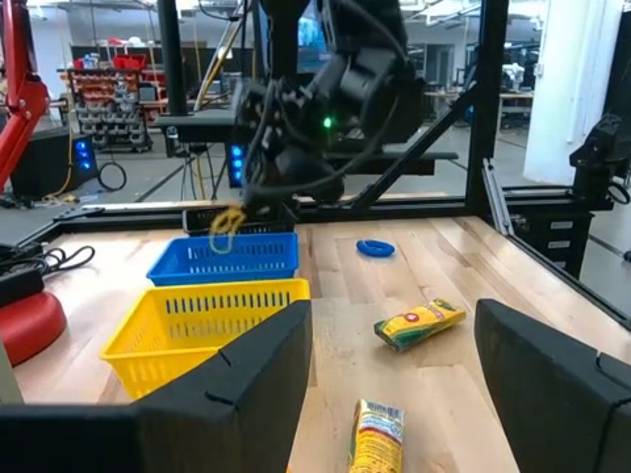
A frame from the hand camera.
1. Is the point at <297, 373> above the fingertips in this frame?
no
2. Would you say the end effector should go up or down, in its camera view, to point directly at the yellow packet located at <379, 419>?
down
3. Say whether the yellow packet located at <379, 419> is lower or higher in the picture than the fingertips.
lower
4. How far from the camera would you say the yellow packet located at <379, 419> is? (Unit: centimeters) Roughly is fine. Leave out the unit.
29
